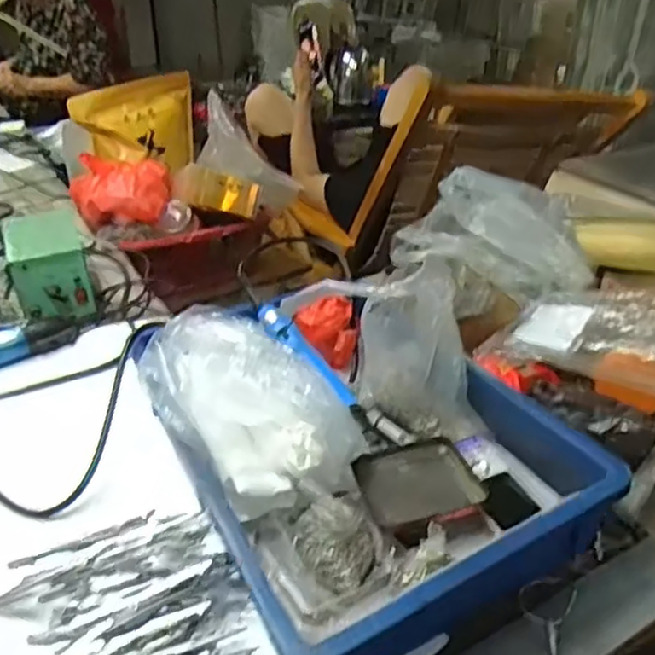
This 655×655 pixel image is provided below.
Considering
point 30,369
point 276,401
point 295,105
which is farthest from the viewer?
point 295,105

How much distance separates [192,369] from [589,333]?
1.452 ft

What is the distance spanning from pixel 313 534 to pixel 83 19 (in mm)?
2338

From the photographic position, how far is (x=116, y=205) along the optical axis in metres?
1.107

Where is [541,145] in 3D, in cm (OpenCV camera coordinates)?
(46.8, -39.9, 148.2)

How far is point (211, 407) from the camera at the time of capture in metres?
0.568

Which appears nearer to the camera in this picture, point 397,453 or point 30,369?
point 397,453

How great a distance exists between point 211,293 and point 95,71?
1.539 m

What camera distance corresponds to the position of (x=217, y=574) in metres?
0.522

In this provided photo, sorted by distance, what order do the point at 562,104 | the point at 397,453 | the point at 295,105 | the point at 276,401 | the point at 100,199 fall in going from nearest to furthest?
the point at 276,401
the point at 397,453
the point at 100,199
the point at 562,104
the point at 295,105

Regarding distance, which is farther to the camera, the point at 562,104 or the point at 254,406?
the point at 562,104

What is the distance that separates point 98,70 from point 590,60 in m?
1.729

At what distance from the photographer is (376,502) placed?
592 mm

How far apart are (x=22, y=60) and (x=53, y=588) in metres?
2.405

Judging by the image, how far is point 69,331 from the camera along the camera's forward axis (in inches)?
33.60

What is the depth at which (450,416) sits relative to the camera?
2.141 feet

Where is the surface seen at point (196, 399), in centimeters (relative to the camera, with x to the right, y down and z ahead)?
(-11.1, 6.1, 57.1)

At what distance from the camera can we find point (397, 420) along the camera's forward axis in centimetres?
67.1

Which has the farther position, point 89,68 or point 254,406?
point 89,68

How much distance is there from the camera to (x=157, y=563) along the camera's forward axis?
53.2 cm

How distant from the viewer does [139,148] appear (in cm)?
127.5

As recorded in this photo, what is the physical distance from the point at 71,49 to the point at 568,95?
5.687 feet

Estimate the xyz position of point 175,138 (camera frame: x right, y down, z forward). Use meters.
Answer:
(-0.299, -0.371, 1.329)
